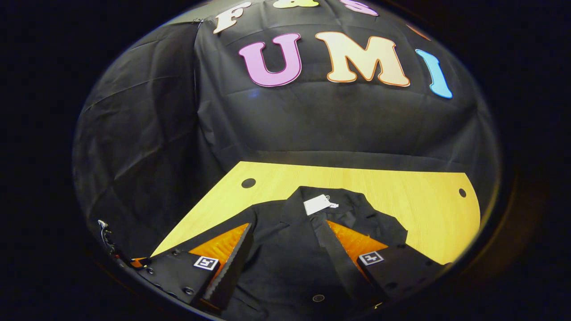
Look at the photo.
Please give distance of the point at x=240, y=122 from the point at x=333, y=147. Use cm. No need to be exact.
49 centimetres
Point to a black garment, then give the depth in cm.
x=285, y=263, 24 centimetres
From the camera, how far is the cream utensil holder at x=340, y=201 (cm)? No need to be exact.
Not in frame
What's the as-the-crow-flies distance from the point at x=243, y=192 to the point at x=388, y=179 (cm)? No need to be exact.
48 centimetres
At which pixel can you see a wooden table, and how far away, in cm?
x=401, y=196, 32 centimetres
